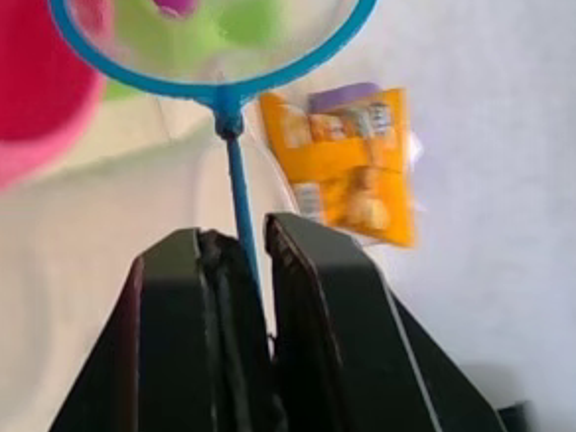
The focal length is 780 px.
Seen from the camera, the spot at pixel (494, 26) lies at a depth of 81.8 cm.
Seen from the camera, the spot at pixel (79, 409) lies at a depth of 6.4 cm.
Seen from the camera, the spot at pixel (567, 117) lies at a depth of 83.2 cm.
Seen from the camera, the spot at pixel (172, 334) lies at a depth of 6.8 cm.
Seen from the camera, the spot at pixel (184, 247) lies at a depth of 8.2 cm.
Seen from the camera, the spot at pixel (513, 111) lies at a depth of 83.8 cm.
